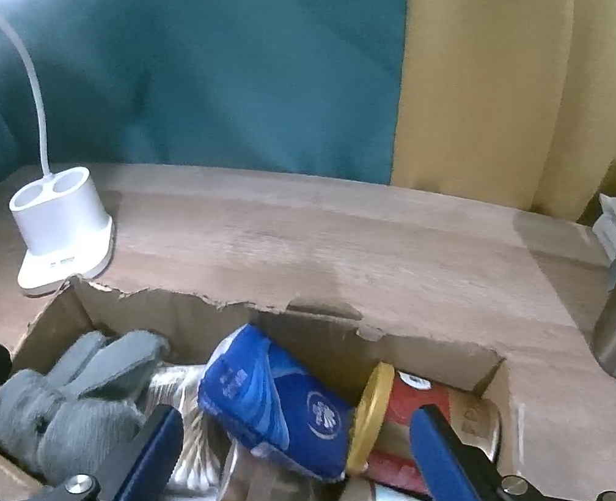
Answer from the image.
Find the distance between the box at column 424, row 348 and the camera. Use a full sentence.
The camera sees the box at column 424, row 348 at a depth of 0.166 metres.
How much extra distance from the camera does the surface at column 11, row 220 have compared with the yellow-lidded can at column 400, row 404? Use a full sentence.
Behind the yellow-lidded can at column 400, row 404, at a greater camera distance, sits the surface at column 11, row 220, by 0.241 metres.
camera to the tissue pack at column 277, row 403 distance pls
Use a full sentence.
The range from the camera to the tissue pack at column 277, row 403 is 0.147 metres.
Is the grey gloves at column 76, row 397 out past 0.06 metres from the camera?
Yes
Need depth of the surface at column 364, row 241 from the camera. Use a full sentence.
Along the camera's viewing axis, the surface at column 364, row 241 is 0.332 metres out.
